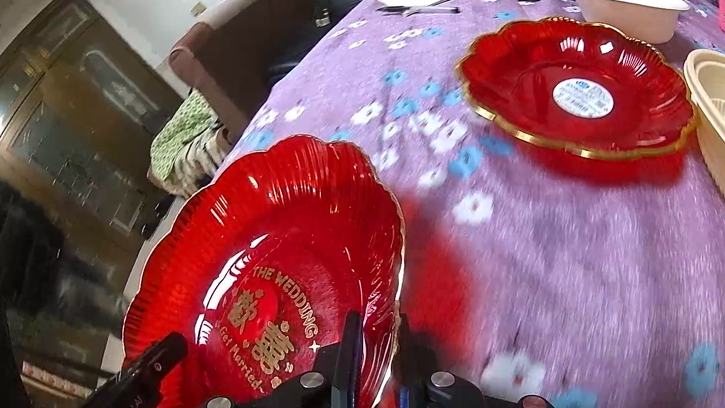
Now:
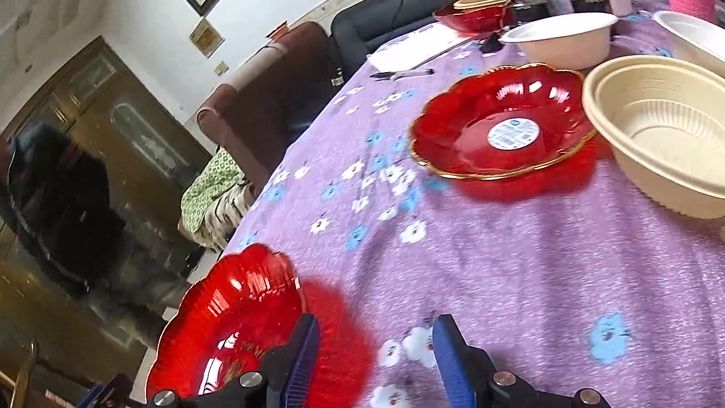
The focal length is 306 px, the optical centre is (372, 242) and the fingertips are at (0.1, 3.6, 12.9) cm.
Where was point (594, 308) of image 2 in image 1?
[690, 336]
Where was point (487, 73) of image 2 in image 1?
[545, 21]
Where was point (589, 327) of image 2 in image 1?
[684, 357]
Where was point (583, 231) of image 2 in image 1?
[678, 240]
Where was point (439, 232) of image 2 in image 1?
[515, 215]
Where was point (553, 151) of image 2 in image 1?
[635, 132]
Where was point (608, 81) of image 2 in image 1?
[702, 70]
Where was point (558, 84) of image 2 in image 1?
[632, 54]
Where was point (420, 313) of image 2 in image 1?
[501, 332]
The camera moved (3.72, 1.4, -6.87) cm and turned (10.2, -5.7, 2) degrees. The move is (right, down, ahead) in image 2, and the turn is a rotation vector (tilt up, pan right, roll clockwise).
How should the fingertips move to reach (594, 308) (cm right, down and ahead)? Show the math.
Match in image 1: (690, 336)
Lens distortion: too large to triangulate
Depth ~ 11.6 cm
Right of the camera ~ 10.8 cm
Down from the camera ~ 3.2 cm
From the fingertips = (right, down, depth) - fingertips = (10.8, 3.2, 11.6) - (0.1, 3.6, 12.9) = (10.7, -0.4, -1.3) cm
Between the fingers? no
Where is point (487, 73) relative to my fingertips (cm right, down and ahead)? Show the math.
Match in image 1: (545, 21)
Lens distortion: too large to triangulate
Depth ~ 24.8 cm
Right of the camera ~ 11.2 cm
Down from the camera ~ -16.3 cm
From the fingertips = (right, down, depth) - fingertips = (11.2, -16.3, 24.8) - (0.1, 3.6, 12.9) = (11.1, -19.9, 11.9) cm
Between the fingers? no
